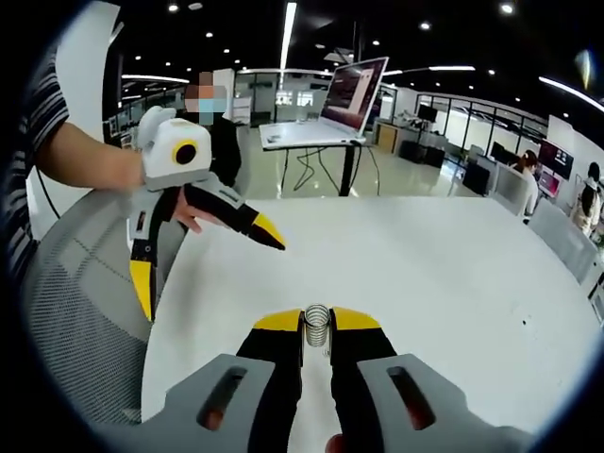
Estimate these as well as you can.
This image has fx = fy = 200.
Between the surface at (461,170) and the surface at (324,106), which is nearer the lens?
the surface at (324,106)
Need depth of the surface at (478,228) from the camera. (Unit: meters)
0.43 metres
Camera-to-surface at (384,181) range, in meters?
2.78 metres
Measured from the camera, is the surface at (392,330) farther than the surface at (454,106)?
no
